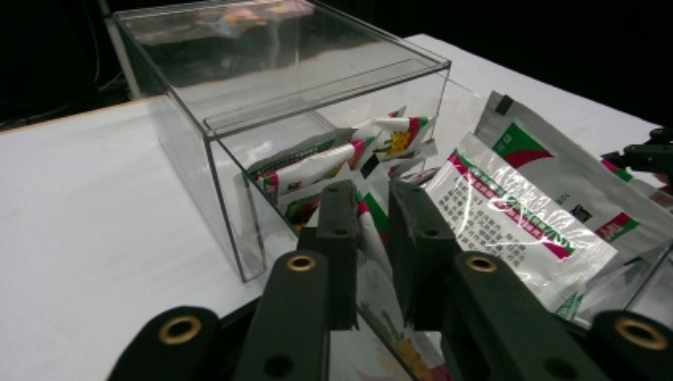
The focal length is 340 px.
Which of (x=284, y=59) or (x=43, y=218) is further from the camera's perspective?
(x=284, y=59)

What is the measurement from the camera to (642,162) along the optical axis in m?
0.259

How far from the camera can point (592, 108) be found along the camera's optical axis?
0.413m

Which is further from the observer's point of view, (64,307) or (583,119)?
(583,119)

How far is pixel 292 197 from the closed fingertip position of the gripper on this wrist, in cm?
6.7

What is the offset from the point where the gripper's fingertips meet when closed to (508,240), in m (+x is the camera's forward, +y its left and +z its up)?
(0.020, -0.057, -0.013)

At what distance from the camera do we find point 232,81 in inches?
12.86

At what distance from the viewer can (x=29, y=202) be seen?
0.828 feet

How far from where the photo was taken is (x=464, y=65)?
1.621ft

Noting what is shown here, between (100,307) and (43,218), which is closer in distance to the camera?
(100,307)

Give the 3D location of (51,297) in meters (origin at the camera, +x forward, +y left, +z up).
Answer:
(0.199, 0.166, -0.063)

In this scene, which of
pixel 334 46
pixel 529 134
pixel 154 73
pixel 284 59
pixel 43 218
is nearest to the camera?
pixel 529 134

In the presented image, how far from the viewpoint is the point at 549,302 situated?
0.409 ft

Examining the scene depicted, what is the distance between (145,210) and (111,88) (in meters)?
1.623

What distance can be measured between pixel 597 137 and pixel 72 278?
480 millimetres

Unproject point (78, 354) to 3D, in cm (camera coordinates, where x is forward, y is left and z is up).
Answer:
(17.7, 13.3, -8.6)

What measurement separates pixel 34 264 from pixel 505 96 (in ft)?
0.948

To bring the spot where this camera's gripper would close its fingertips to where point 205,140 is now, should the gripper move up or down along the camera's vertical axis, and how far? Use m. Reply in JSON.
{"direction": "up", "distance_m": 0.027}

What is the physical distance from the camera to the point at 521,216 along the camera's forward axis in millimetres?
134

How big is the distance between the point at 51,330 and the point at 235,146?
0.492 feet

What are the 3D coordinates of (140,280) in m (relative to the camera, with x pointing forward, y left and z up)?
(0.211, 0.120, -0.056)

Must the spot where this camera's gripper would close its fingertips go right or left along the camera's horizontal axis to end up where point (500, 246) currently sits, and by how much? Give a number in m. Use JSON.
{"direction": "right", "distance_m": 0.054}

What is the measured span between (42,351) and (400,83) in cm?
23.9

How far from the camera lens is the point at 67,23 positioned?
3.628ft

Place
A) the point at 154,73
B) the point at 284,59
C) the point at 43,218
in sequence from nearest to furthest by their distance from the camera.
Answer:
the point at 154,73, the point at 43,218, the point at 284,59

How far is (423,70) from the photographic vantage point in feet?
0.664

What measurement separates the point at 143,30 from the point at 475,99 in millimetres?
237
